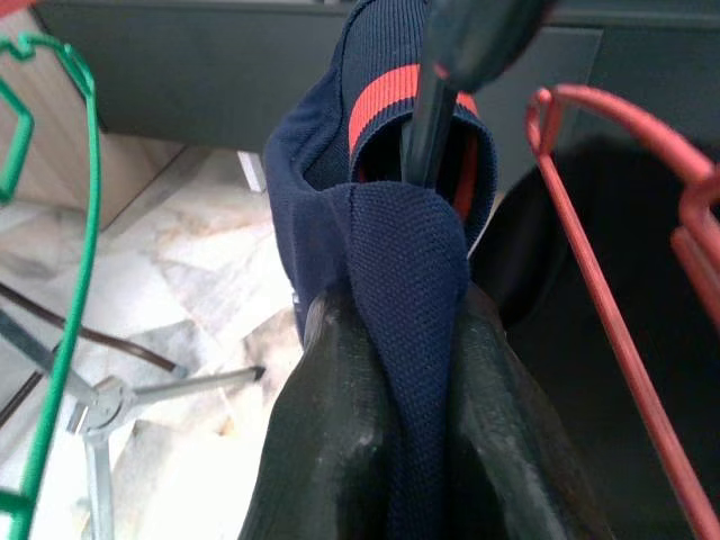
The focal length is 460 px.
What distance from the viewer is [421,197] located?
68 millimetres

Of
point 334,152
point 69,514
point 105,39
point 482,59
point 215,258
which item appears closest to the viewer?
point 482,59

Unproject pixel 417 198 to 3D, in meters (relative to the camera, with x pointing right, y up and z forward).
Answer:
(0.008, 0.011, 0.068)

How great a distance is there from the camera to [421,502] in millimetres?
59

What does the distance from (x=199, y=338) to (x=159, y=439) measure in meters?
0.210

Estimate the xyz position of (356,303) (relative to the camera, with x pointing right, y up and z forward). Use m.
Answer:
(-0.001, -0.005, 0.070)

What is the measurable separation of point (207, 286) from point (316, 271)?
995 mm

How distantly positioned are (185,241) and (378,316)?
115.9 cm

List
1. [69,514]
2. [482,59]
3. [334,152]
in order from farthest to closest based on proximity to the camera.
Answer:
1. [69,514]
2. [334,152]
3. [482,59]

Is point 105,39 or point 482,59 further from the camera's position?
point 105,39

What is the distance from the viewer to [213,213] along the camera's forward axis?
118.5cm

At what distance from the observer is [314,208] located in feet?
0.300

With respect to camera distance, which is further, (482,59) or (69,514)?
(69,514)

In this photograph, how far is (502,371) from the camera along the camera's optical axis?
0.194 ft

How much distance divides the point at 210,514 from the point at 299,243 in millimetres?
780

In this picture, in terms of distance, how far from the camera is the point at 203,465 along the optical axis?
30.70 inches

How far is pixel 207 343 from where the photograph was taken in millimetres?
928

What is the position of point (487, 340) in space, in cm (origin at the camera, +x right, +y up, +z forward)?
(1.8, -1.0, 6.4)

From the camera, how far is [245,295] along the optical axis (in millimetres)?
1000

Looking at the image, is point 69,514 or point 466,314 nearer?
point 466,314

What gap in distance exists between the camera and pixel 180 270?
1069 mm

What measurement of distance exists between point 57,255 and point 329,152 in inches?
49.15
